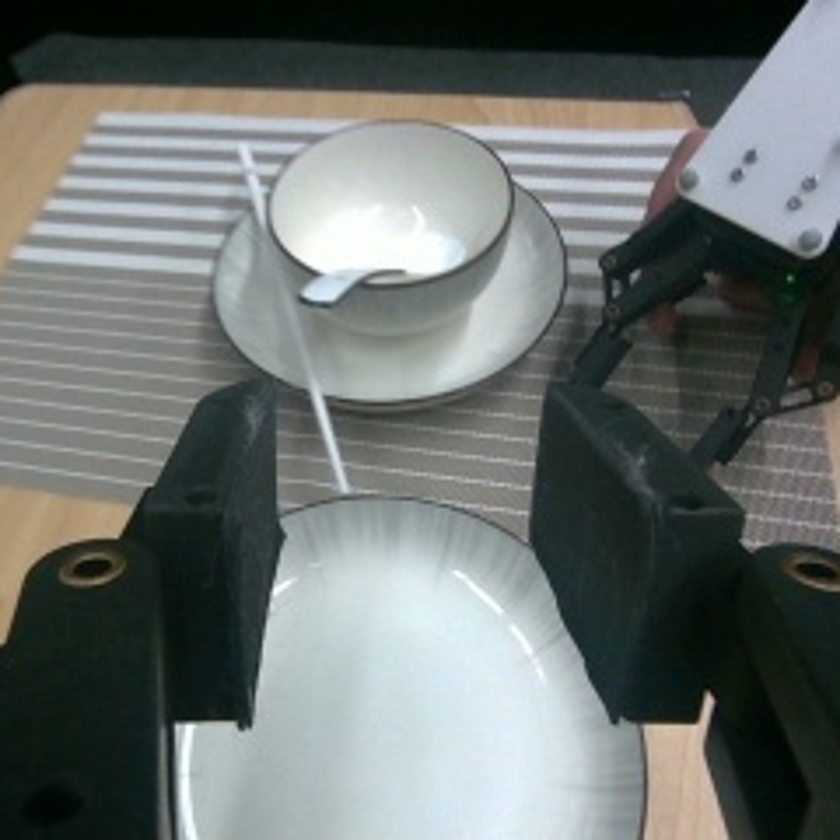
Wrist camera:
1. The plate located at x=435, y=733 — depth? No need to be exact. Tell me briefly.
That's 28 cm.
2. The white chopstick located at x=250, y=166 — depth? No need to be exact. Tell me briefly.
That's 43 cm.
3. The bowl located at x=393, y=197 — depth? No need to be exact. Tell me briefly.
That's 40 cm.
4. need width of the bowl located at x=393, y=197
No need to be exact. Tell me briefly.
About 11 cm.
